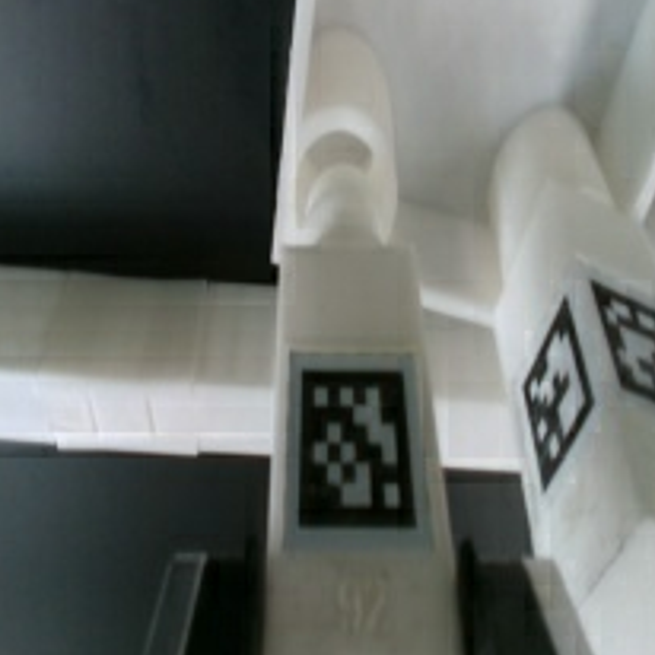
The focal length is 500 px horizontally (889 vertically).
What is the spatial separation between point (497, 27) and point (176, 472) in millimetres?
173

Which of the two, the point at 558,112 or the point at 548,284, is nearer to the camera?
the point at 548,284

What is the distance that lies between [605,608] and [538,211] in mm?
61

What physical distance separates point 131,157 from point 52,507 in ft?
0.422

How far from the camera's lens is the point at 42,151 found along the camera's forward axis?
0.170 metres

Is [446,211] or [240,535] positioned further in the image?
[240,535]

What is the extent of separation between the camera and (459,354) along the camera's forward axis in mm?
173

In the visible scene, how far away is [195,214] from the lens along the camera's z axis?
17.9 cm

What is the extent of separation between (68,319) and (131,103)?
0.167 feet

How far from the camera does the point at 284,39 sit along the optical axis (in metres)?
0.155

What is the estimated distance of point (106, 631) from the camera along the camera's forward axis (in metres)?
0.289

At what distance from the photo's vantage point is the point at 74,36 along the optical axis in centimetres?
15.4

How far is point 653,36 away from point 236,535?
20.8 centimetres

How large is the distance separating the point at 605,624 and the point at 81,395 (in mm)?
157

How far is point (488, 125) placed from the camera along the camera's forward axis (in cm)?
16.3

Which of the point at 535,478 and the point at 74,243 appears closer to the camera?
the point at 535,478

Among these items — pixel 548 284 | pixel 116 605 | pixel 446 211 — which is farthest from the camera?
pixel 116 605

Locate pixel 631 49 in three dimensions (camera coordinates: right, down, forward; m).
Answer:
(0.092, -0.047, 0.153)

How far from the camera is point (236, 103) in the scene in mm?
163

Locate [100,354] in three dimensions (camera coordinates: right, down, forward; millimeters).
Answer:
(-78, 5, 172)

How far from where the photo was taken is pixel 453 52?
0.154 meters

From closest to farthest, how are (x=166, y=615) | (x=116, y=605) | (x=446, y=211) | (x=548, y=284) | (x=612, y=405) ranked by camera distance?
(x=166, y=615) < (x=612, y=405) < (x=548, y=284) < (x=446, y=211) < (x=116, y=605)

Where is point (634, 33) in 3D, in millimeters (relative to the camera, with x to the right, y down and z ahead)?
(92, -50, 151)
